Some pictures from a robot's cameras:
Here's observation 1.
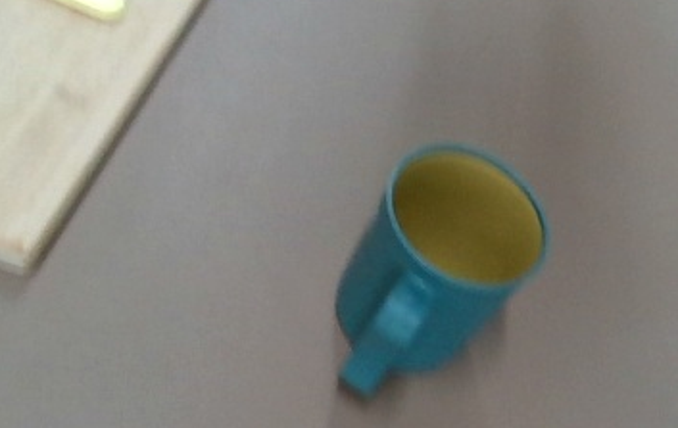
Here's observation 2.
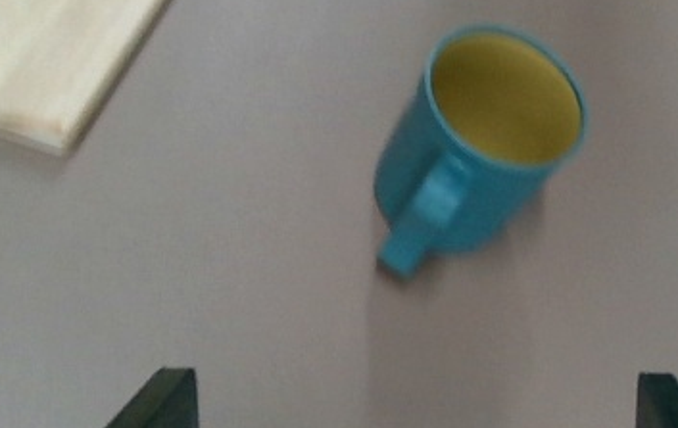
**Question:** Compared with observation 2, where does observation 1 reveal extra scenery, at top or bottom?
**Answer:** top

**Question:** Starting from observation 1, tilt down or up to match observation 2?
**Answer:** down

